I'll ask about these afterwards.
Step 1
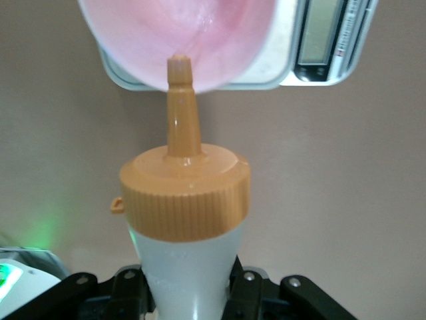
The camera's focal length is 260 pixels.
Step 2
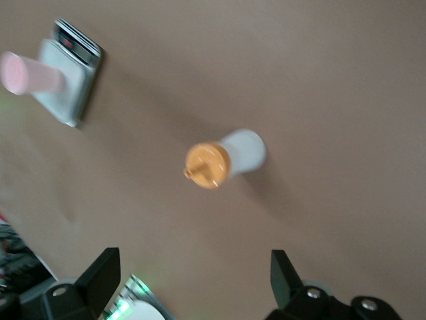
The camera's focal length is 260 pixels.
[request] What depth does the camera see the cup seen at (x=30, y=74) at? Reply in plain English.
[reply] The cup seen at (x=30, y=74) sits 50.2 cm from the camera.
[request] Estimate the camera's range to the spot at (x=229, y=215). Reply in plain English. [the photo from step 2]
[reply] The distance from the camera to the spot at (x=229, y=215) is 48.7 cm.
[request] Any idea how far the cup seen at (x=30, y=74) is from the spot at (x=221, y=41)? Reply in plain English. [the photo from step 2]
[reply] The distance of the cup seen at (x=30, y=74) from the spot at (x=221, y=41) is about 38.1 cm.
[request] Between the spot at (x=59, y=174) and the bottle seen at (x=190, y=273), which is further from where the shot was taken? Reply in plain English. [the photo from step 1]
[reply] Comparing the bottle seen at (x=190, y=273) with the spot at (x=59, y=174), the object at greater depth is the spot at (x=59, y=174).
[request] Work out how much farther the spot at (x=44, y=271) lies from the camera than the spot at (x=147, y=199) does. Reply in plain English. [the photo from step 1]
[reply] The spot at (x=44, y=271) is more remote from the camera than the spot at (x=147, y=199) by 42.3 cm.
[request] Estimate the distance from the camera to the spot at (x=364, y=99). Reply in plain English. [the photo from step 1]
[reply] The estimated depth of the spot at (x=364, y=99) from the camera is 24.4 cm.
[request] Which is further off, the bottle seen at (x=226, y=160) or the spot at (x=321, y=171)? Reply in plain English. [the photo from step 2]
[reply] Depth comparison of the bottle seen at (x=226, y=160) and the spot at (x=321, y=171): the farther is the spot at (x=321, y=171).
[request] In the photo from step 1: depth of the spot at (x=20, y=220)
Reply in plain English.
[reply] From the lens, the spot at (x=20, y=220) is about 40.4 cm away.
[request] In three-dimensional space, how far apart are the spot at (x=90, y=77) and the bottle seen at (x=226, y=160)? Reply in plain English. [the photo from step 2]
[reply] The actual distance between the spot at (x=90, y=77) and the bottle seen at (x=226, y=160) is close to 42.4 cm.
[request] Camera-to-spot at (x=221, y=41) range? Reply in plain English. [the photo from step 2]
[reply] The distance between the lens and the spot at (x=221, y=41) is 44.0 cm.
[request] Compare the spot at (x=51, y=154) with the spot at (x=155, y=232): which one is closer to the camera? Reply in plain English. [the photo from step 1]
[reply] Comparing how far the spot at (x=51, y=154) and the spot at (x=155, y=232) are from the camera, the nearer is the spot at (x=155, y=232).
